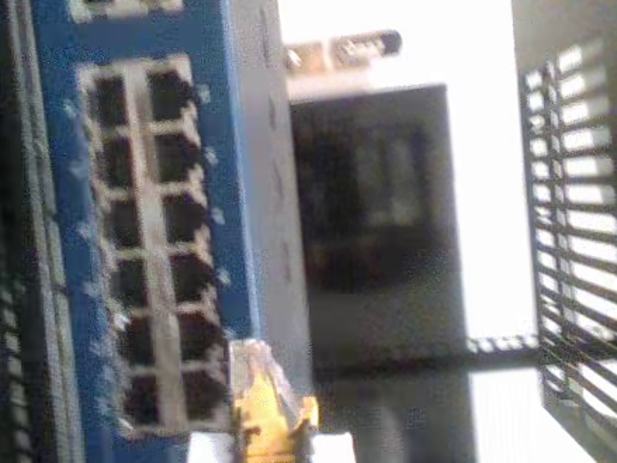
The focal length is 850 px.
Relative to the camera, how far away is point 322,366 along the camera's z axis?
890 mm

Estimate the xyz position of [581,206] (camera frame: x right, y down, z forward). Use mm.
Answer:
(152, -14, 487)

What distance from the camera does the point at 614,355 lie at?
44.7cm

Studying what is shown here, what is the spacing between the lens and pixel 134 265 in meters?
0.20

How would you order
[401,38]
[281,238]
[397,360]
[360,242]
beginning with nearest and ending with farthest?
[281,238] → [401,38] → [360,242] → [397,360]

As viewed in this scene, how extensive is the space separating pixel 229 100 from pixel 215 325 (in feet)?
0.17

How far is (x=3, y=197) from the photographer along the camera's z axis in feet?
0.61

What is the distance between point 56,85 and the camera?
195 millimetres

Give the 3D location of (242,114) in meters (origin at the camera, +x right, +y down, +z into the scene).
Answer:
(-0.016, -0.028, 0.203)

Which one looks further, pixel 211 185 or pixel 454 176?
pixel 454 176

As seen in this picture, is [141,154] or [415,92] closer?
[141,154]

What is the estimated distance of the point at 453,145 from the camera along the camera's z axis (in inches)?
30.08

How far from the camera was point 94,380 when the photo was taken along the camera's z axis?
7.78 inches

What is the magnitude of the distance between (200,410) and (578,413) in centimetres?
38.2

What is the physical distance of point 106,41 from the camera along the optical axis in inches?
7.68

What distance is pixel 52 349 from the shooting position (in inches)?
7.45

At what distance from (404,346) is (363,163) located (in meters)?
0.21

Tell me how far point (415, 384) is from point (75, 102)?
74.7cm

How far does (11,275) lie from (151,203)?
0.04m

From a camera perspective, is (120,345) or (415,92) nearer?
(120,345)

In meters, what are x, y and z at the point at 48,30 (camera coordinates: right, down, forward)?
(-0.059, -0.045, 0.195)

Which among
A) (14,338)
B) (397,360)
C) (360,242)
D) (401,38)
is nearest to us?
(14,338)

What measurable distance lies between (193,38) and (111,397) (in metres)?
0.09
